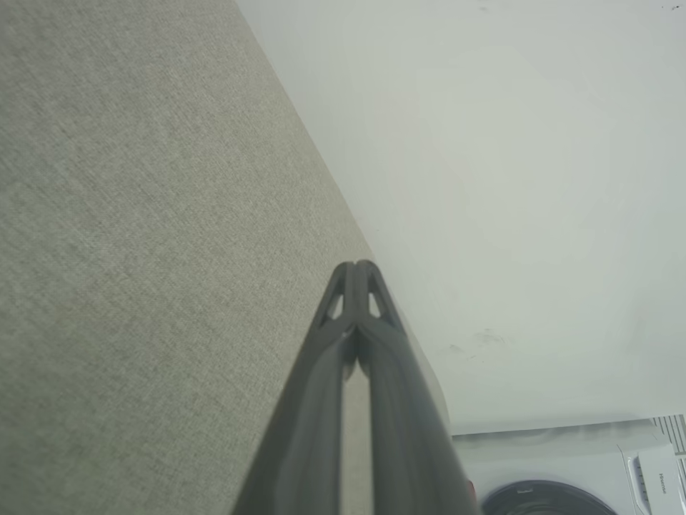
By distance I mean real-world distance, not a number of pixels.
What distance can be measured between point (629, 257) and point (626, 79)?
0.367 metres

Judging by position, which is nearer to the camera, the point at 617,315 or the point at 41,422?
the point at 41,422

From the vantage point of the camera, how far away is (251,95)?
0.306 meters

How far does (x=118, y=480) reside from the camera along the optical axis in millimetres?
151

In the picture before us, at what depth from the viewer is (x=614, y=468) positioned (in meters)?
0.983

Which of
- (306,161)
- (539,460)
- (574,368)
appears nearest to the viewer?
(306,161)

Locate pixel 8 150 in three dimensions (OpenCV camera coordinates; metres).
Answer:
(-0.129, -0.041, 0.138)

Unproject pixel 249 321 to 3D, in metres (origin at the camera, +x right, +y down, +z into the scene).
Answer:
(-0.060, 0.041, 0.231)

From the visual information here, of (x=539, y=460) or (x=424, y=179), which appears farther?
(x=539, y=460)

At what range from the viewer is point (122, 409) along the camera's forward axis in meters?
0.157

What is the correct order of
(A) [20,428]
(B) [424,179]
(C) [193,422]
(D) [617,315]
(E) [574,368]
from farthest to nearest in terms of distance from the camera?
(E) [574,368], (D) [617,315], (B) [424,179], (C) [193,422], (A) [20,428]

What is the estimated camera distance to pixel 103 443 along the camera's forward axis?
0.148 metres

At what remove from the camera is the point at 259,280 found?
24.9 centimetres

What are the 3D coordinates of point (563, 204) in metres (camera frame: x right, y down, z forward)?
(0.414, -0.099, 0.621)

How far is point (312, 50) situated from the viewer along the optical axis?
1.749 feet

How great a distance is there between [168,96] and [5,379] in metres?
0.169

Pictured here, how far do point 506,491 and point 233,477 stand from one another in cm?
122.6

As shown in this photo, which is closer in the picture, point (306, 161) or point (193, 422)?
point (193, 422)

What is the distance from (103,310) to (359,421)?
23.5cm

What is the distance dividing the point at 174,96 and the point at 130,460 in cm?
20.0

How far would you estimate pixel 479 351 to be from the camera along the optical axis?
91.7 cm

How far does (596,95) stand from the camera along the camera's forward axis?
0.499 m

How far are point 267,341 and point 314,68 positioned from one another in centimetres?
47.1
